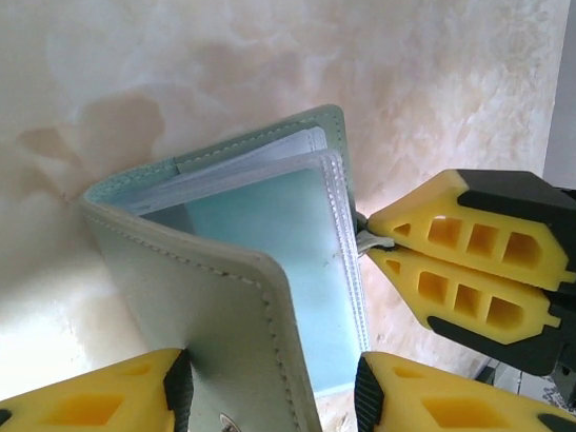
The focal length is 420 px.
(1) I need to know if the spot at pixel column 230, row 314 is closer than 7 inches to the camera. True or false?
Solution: True.
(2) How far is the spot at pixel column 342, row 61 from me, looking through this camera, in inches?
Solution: Close to 7.4 inches.
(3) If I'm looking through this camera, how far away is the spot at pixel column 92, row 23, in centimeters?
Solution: About 10.5 centimeters from the camera.
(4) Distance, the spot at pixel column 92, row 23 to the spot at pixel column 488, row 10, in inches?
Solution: Close to 12.0 inches.
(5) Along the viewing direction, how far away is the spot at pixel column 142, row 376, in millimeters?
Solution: I'd say 74 millimeters.
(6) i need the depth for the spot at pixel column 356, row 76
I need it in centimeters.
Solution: The camera is 19.7 centimeters from the spot at pixel column 356, row 76.
